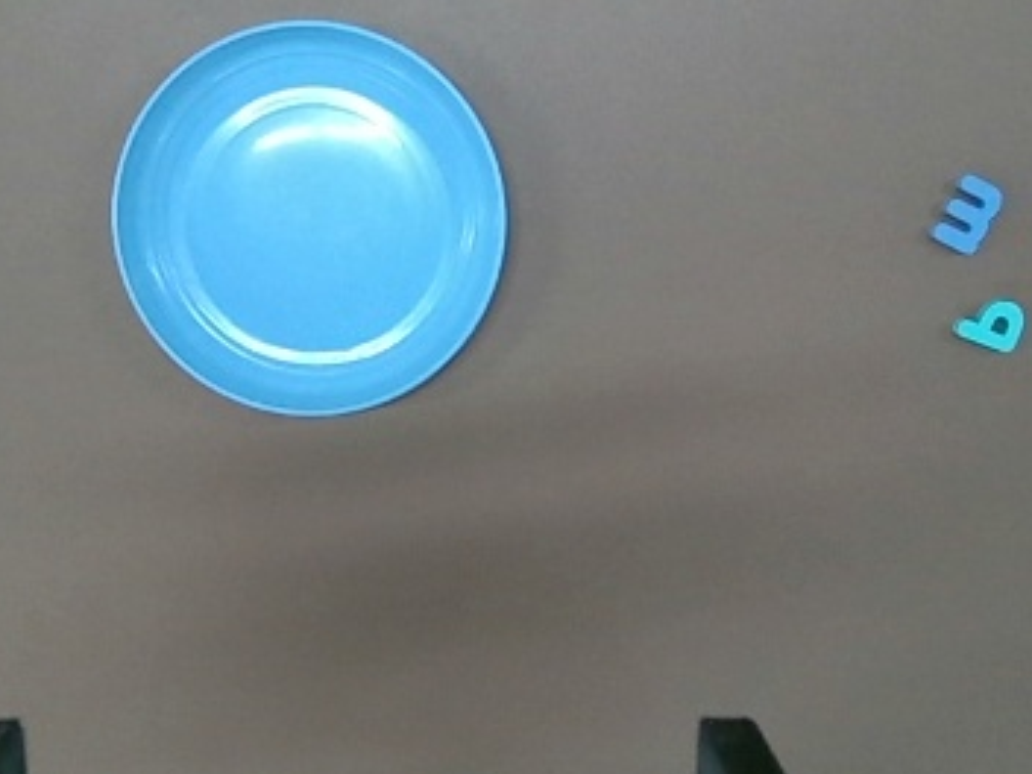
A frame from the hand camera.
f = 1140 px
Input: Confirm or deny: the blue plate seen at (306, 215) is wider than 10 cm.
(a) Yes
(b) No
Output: a
